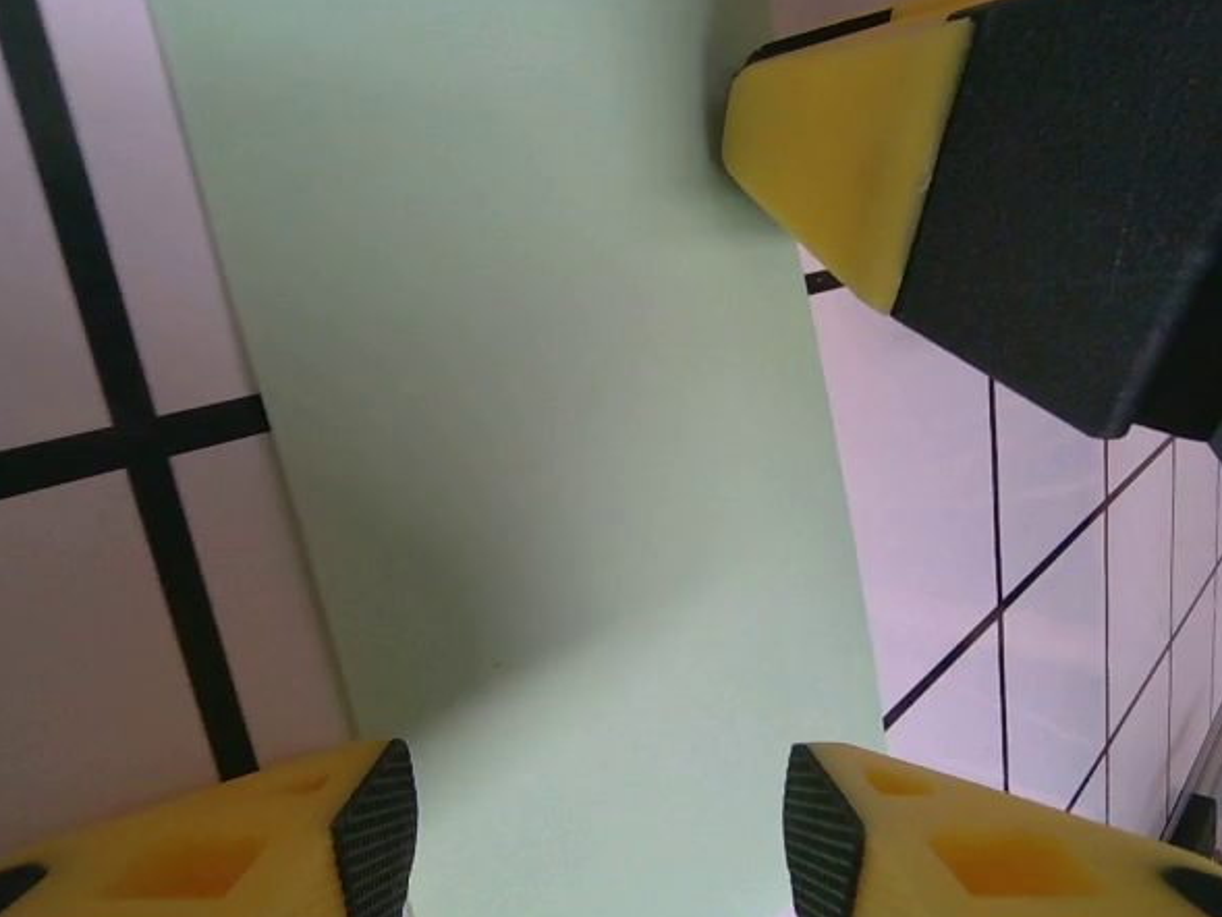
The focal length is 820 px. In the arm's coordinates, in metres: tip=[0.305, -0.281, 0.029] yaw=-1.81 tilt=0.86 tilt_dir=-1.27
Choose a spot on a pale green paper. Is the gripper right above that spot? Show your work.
Pale green paper: at (530, 330)
Going straight down, the gripper lands at: (490, 732)
Error right in the image ≈ 0.006 m
Error up in the image ≈ 0.052 m
Image right, in the arm's axes = (cos(yaw), sin(yaw)) = (cos(-1.81), sin(-1.81)) = (-0.237, -0.972)
Image up, in the arm's axes = (-sin(yaw), cos(yaw)) = (0.972, -0.237)
Move = error right × image right + error up × image up = 0.006 × (-0.237, -0.972) + 0.052 × (0.972, -0.237) = (0.049, -0.018) m
New position = tip + move = (0.305, -0.281) + (0.049, -0.018) = (0.354, -0.299) m
Length of the move = √(0.049² + (-0.018)²) = 0.052 m
Lined up (within 0.02 m)? 0.052 ≥ 0.02, so no
